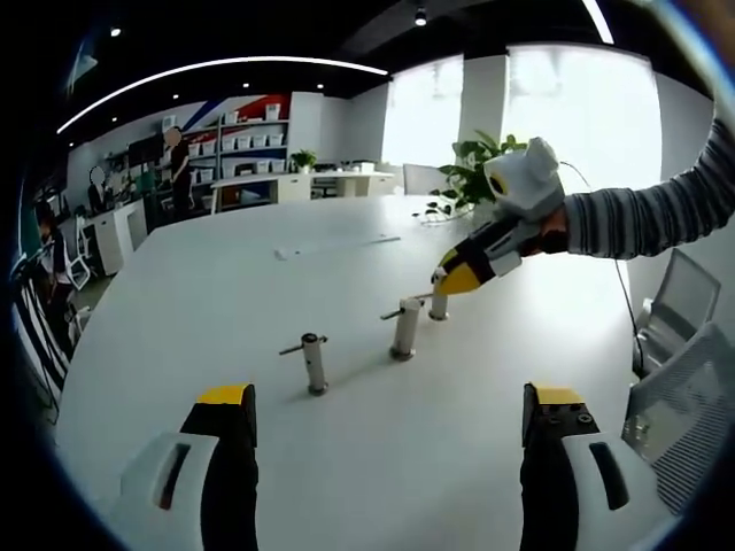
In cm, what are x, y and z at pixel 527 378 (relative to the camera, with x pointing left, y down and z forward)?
(-16.1, 10.9, 22.1)

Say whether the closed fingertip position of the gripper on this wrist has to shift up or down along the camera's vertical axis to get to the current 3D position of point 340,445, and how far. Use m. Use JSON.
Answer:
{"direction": "down", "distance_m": 0.069}

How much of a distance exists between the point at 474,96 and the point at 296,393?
324.8cm

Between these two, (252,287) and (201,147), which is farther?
(201,147)

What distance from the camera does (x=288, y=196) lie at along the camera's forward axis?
8.494ft

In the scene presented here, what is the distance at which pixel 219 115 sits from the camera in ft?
10.722

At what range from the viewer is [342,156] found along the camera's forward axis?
518.4 centimetres

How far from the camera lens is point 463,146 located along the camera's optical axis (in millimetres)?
738

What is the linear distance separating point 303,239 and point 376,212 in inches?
14.68

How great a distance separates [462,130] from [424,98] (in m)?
1.240

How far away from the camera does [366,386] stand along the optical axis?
0.211m

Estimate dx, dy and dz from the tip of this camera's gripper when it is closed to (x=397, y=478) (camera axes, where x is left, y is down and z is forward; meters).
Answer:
(-0.007, 0.084, 0.017)

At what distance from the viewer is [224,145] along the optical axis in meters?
3.518

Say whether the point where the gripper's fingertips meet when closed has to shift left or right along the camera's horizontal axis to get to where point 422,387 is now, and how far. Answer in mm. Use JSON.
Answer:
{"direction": "right", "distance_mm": 33}

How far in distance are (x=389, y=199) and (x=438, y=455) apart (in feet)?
3.839

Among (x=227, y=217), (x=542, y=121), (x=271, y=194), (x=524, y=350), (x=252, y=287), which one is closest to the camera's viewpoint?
(x=524, y=350)

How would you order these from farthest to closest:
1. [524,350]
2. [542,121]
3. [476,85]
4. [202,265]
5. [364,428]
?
[476,85] → [542,121] → [202,265] → [524,350] → [364,428]

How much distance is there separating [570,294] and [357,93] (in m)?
5.965

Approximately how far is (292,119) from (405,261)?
17.838 feet

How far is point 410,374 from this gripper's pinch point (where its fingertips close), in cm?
11.9

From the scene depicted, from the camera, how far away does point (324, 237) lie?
1.872 feet

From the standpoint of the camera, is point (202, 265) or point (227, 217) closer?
point (202, 265)

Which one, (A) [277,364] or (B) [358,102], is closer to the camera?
(A) [277,364]

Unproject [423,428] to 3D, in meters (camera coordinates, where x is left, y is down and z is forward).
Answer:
(-0.033, 0.123, 0.173)

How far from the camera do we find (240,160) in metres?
3.881

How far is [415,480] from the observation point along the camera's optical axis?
0.131 meters

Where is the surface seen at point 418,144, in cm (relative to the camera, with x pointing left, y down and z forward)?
(-54.9, -216.9, 339.3)
